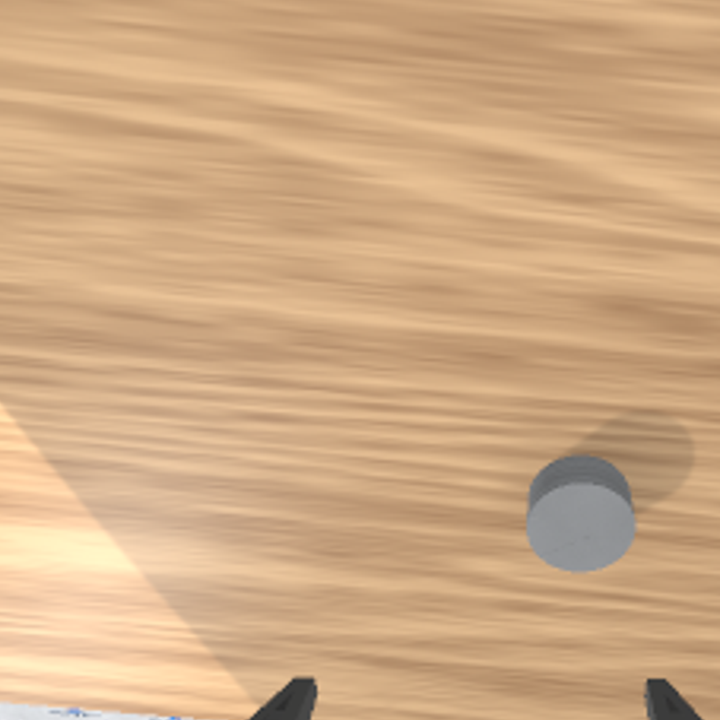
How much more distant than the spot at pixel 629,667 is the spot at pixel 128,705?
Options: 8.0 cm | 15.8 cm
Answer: 8.0 cm
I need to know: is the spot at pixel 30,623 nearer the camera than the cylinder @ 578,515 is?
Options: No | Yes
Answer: No
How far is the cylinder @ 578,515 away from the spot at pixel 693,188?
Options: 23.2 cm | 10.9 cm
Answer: 10.9 cm
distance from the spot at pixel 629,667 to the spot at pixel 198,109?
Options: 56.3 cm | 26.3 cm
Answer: 26.3 cm
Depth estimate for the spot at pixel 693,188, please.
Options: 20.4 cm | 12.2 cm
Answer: 20.4 cm
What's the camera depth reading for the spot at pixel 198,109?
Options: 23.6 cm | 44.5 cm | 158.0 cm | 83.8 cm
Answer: 23.6 cm
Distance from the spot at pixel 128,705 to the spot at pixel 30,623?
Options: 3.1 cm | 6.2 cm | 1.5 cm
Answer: 6.2 cm
